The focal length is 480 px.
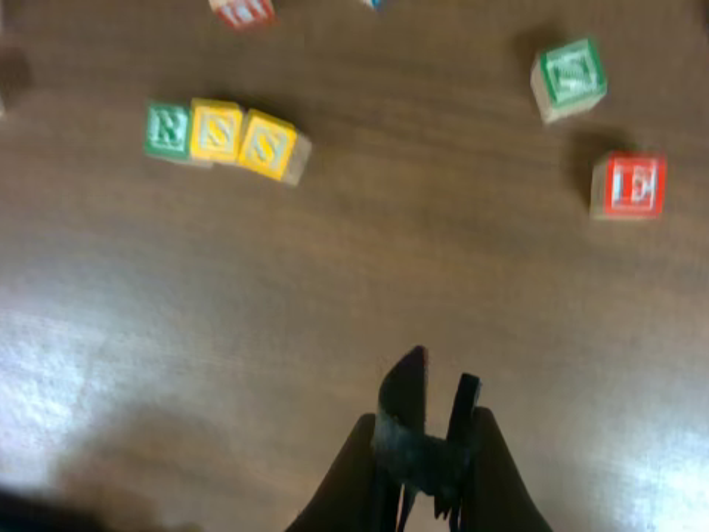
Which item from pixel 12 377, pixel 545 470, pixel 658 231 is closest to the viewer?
pixel 658 231

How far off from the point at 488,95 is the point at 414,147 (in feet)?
0.18

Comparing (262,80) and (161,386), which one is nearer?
(262,80)

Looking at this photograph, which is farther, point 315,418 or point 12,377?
point 12,377

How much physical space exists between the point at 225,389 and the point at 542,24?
0.32 meters

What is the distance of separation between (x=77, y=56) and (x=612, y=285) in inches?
15.49

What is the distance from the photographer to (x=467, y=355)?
0.995 feet

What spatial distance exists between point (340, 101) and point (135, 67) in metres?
0.15

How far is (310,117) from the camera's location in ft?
1.04

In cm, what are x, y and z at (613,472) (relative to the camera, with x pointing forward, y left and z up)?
(28.7, -16.3, -13.0)

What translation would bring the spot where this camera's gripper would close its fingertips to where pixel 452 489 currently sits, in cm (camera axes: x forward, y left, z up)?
(-2.3, -0.7, 0.1)

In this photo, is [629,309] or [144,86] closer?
[629,309]

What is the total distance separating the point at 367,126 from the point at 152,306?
0.641ft

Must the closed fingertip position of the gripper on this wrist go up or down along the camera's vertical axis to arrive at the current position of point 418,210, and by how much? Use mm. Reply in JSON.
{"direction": "up", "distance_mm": 70}

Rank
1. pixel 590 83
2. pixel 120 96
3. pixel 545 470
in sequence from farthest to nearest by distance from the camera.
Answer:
pixel 120 96 > pixel 545 470 > pixel 590 83

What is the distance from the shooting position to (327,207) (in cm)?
31.8

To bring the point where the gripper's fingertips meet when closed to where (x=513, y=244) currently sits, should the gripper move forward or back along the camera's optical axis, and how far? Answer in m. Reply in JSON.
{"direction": "forward", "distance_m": 0.198}

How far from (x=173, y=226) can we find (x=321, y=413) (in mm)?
164

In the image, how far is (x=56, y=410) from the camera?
37.2cm

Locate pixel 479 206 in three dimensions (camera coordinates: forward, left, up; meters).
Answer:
(0.296, -0.079, 0.038)

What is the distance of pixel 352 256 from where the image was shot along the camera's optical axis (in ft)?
1.04

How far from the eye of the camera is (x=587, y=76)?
25.0 centimetres

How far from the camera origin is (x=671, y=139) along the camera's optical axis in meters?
0.27

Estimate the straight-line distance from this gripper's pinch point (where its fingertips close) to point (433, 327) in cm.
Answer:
21.7

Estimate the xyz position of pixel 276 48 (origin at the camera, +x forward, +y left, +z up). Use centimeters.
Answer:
(31.9, 5.0, 14.4)

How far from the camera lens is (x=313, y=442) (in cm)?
33.0

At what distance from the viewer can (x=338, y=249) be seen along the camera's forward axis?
0.32 metres
